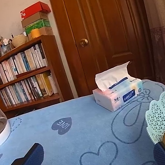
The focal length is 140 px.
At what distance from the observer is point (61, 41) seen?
4.123ft

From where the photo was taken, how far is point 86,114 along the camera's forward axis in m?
0.381

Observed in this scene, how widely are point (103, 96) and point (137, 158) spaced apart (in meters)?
0.199

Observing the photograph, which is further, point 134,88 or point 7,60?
point 7,60

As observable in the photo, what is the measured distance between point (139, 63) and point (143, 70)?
7.6 cm

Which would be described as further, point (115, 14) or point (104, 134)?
point (115, 14)

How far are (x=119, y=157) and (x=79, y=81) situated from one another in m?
1.147

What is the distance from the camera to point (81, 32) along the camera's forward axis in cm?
119.8

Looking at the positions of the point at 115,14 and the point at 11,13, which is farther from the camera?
the point at 11,13

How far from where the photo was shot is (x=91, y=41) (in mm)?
1206

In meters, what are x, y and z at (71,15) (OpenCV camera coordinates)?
(-0.114, -0.624, 1.163)

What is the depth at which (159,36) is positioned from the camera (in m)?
0.800

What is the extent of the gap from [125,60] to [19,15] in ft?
3.727

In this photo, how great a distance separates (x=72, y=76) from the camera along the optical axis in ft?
4.400

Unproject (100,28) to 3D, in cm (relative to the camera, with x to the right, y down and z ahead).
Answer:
(15.2, -48.9, 115.6)

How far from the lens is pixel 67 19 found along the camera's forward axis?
1183mm

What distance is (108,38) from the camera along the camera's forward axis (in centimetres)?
117.0
